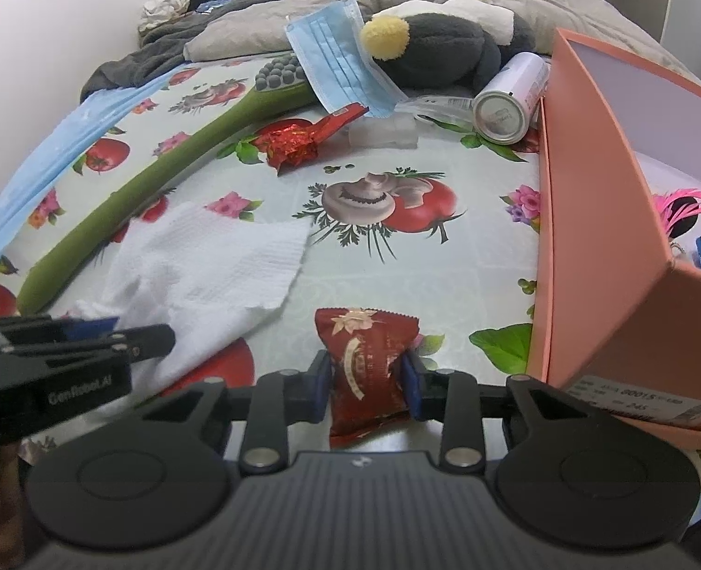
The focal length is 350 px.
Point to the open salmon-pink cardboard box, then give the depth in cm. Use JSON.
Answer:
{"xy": [604, 247], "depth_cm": 9.9}

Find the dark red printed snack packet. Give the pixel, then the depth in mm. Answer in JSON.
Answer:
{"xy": [365, 359], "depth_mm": 145}

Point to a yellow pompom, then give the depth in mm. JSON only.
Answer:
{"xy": [385, 37], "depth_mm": 277}

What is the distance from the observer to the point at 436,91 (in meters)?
0.361

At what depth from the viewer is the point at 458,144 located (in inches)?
11.82

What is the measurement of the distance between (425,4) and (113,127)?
1.486 ft

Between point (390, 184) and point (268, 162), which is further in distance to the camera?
point (268, 162)

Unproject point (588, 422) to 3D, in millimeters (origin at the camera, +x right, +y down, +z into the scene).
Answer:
(55, 32, 61)

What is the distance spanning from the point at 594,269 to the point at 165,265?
260 millimetres

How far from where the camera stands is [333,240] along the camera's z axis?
238 millimetres

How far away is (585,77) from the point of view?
0.135 metres

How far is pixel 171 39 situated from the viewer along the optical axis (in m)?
0.654

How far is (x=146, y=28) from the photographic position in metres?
1.208

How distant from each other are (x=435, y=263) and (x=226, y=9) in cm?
104.0

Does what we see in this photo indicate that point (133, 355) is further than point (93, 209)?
No

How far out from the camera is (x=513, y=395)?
82mm

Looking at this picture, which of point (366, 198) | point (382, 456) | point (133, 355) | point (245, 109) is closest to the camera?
point (382, 456)

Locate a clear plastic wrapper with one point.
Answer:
[385, 132]

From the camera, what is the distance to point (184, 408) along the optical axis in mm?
81

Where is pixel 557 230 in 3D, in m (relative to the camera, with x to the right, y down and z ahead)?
(0.121, -0.031, 0.174)

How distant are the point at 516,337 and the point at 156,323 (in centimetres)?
21.2
